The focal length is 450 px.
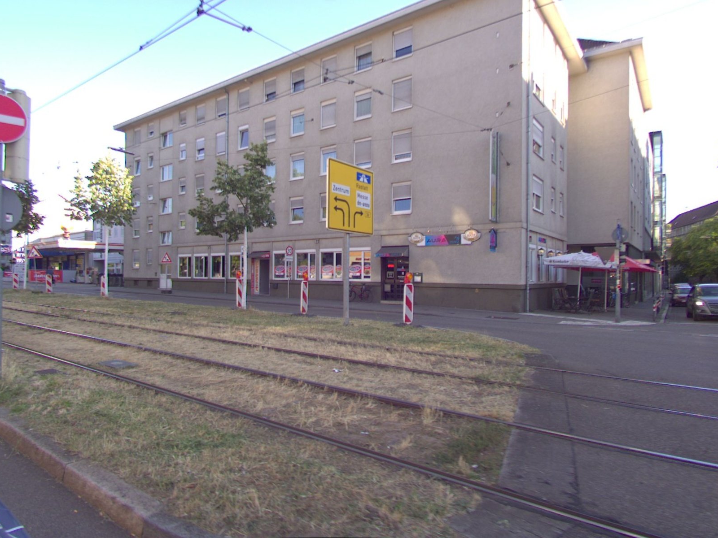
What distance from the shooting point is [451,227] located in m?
22.0

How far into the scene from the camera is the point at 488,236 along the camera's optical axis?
2104cm

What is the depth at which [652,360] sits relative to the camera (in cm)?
836

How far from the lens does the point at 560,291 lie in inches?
989

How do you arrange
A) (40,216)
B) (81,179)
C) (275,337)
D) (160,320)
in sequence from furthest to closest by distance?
(40,216) → (81,179) → (160,320) → (275,337)

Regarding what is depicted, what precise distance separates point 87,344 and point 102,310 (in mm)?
9291

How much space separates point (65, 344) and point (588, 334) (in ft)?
44.8

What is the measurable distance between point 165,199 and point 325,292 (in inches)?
731

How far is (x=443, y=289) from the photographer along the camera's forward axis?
22.3 metres

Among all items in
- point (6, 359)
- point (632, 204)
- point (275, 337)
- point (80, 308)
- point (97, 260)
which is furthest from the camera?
point (97, 260)

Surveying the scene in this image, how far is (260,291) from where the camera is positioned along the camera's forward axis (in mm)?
30978

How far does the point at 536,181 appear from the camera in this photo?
74.5ft

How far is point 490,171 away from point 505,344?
12.3 m

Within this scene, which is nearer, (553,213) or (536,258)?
(536,258)

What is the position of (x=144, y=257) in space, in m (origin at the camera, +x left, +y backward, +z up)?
(18.68, -37.93, 1.02)

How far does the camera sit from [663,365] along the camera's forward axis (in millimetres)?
8003

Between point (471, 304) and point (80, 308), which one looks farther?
point (471, 304)

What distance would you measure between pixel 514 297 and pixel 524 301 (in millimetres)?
686

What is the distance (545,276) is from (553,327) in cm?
887

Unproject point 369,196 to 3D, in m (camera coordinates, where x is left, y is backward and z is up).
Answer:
(-0.28, -12.67, 2.00)

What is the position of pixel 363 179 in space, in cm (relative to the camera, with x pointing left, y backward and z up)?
(-12, -1248, 243)

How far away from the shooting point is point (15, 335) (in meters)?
10.6

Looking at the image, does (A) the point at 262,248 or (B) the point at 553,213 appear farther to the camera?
(A) the point at 262,248
